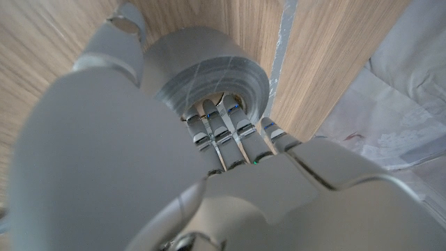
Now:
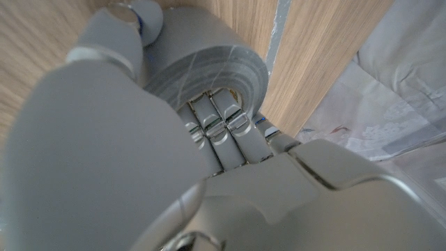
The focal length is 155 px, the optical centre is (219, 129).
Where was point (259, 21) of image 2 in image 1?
[264, 35]
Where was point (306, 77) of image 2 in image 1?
[315, 83]
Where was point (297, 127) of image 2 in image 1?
[308, 133]
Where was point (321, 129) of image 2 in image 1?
[334, 136]
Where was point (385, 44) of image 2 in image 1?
[397, 51]
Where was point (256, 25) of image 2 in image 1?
[262, 38]
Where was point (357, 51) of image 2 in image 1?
[369, 58]
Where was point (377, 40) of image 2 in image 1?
[389, 46]
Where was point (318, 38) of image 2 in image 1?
[325, 47]
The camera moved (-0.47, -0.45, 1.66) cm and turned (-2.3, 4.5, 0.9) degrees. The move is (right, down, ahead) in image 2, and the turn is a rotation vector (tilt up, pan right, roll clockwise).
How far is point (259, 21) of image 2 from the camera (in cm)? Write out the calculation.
Same point in image 1: (264, 35)
Lens distortion: small, but non-square pixels can throw off triangulation
Estimated depth ≈ 15.0 cm
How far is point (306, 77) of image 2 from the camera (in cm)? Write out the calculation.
Same point in image 1: (315, 83)
Lens distortion: small
Without the rotation = (315, 83) rotated by (2.3, -4.5, -0.9) degrees = (299, 77)
Shift in x = 299 − 306 = -7 px, too small to triangulate
Estimated depth ≈ 29.1 cm
